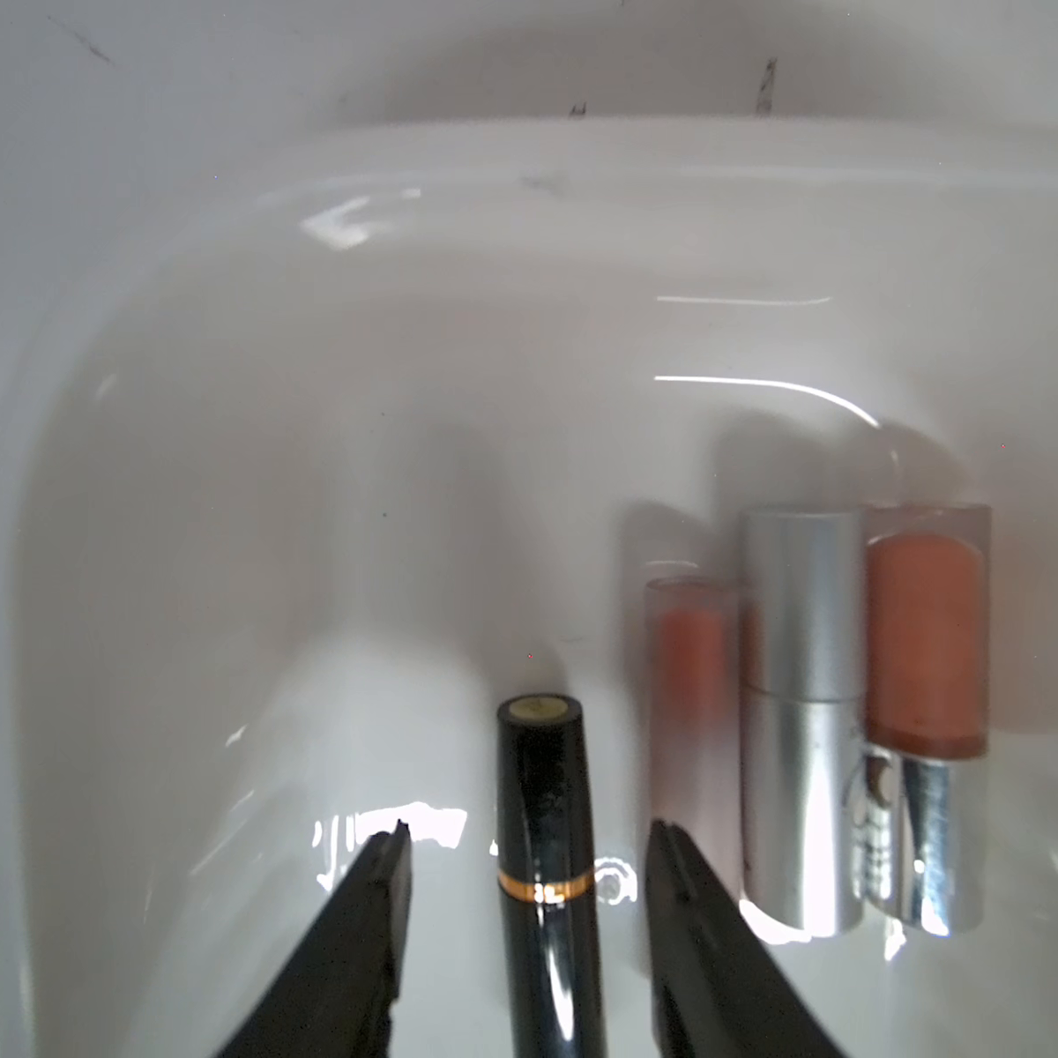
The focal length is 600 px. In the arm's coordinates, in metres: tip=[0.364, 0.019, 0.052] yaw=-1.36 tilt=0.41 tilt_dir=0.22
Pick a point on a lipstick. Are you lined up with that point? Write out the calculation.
Lipstick: at (548, 901)
Where the gripper would land: (530, 792)
Error right in the picture ≈ 0.003 m
Error up in the picture ≈ -0.020 m
Picture right, in the arm's axes = (cos(yaw), sin(yaw)) = (cos(-1.36), sin(-1.36)) = (0.209, -0.978)
Picture up, in the arm's axes = (-sin(yaw), cos(yaw)) = (0.978, 0.209)
Move = error right · picture right + error up · picture up = 0.003 · (0.209, -0.978) + (-0.020) · (0.978, 0.209) = (-0.019, -0.007) m
Goal = tip + move = (0.364, 0.019) + (-0.019, -0.007) = (0.345, 0.012) m
Distance to move = √((-0.019)² + (-0.007)²) = 0.02025 m
Lined up (within 0.02 m)? 0.02025 ≥ 0.02, so no
